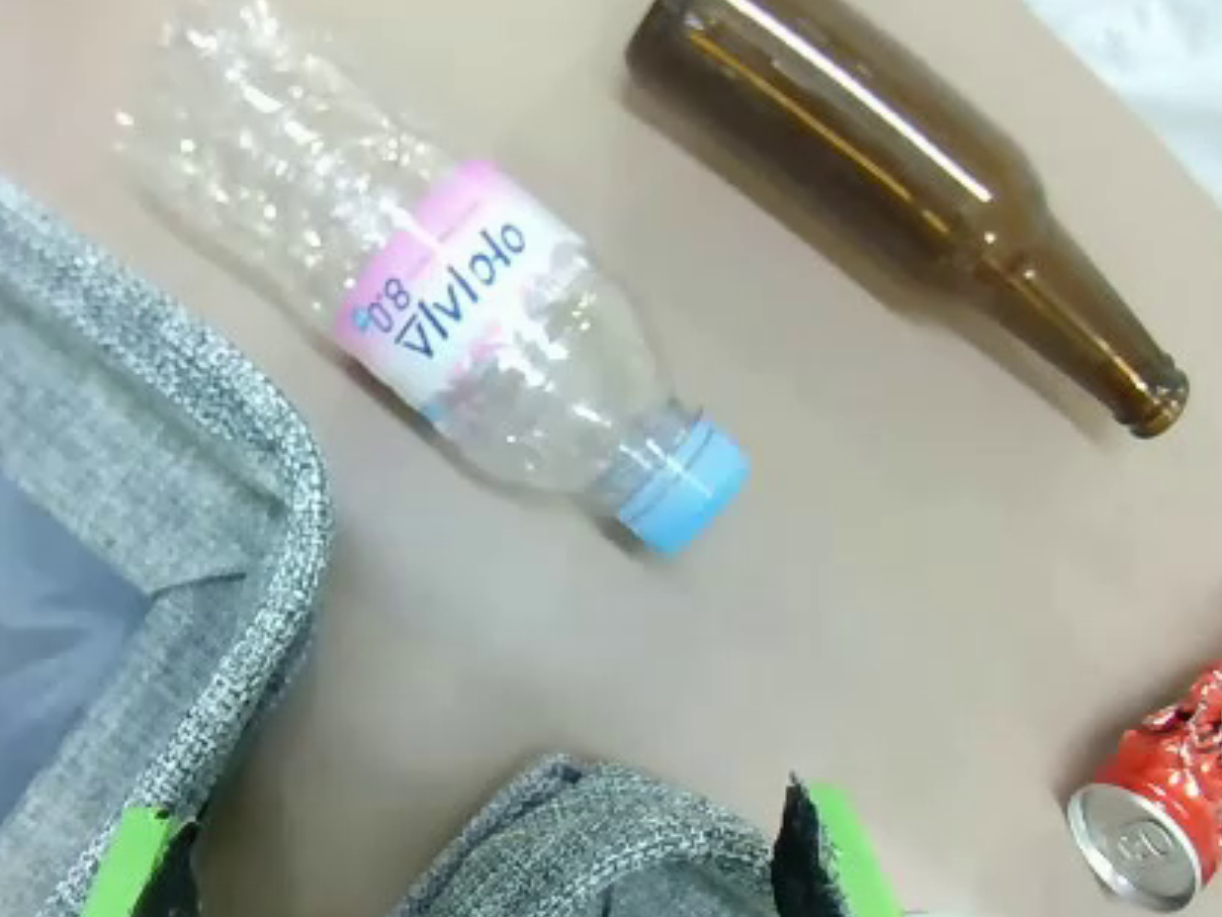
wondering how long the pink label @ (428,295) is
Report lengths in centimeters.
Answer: 5.6 centimeters
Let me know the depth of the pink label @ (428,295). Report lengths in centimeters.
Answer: 24.2 centimeters
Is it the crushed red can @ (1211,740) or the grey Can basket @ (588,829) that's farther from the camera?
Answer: the crushed red can
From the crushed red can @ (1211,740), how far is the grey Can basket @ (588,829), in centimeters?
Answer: 21.4 centimeters
